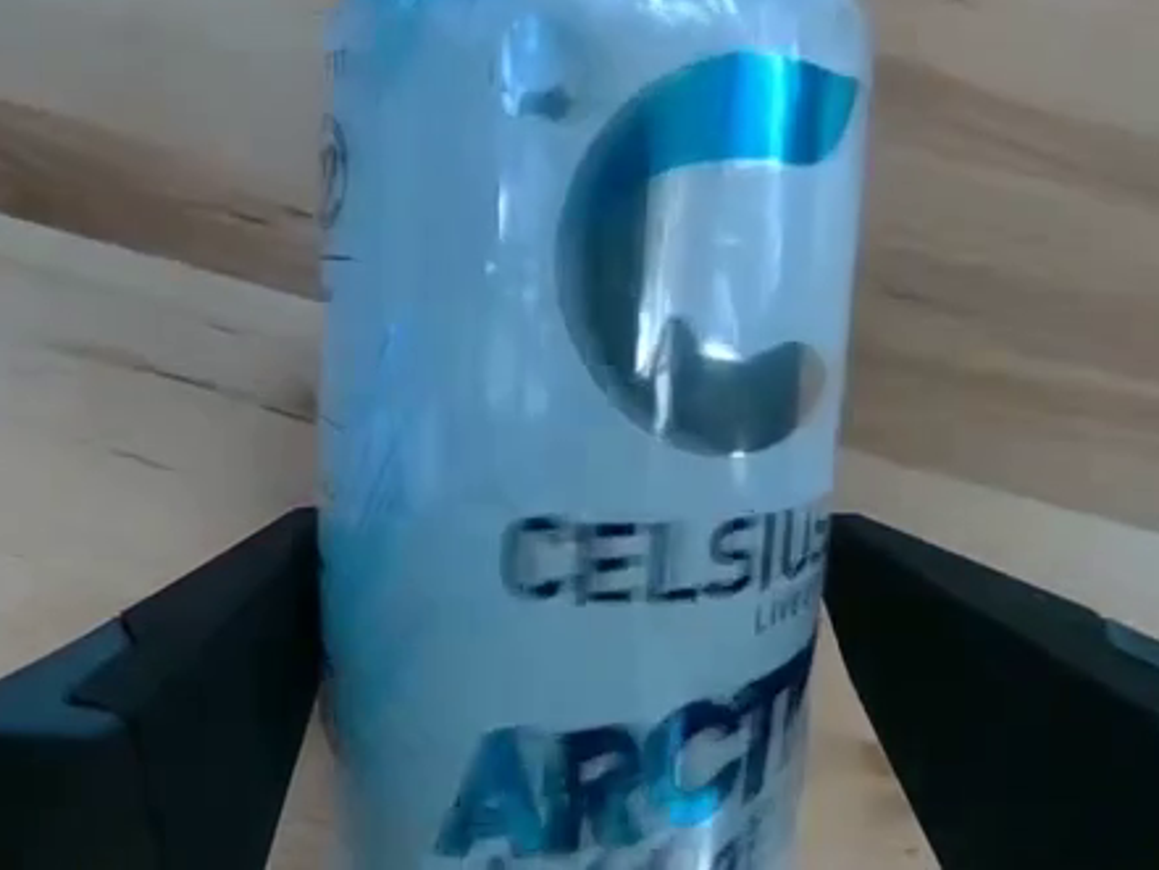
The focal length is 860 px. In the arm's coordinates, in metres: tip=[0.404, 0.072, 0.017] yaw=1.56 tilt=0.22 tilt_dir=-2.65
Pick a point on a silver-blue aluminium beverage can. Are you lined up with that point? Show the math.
Silver-blue aluminium beverage can: at (582, 424)
Where the gripper would land: (601, 541)
Offset right in the picture ~ -0.001 m
Offset up in the picture ~ 0.021 m
Picture right, in the arm's axes = (cos(yaw), sin(yaw)) = (cos(1.56), sin(1.56)) = (0.011, 1.000)
Picture up, in the arm's axes = (-sin(yaw), cos(yaw)) = (-1.000, 0.011)
Move = offset right * picture right + offset up * picture up = -0.001 * (0.011, 1.000) + 0.021 * (-1.000, 0.011) = (-0.021, -0.001) m
New position = tip + move = (0.404, 0.072) + (-0.021, -0.001) = (0.383, 0.071) m
Length of the move = sqrt((-0.021)**2 + (-0.001)**2) = 0.021 m
Lined up (within 0.02 m)? 0.021 >= 0.02, so no
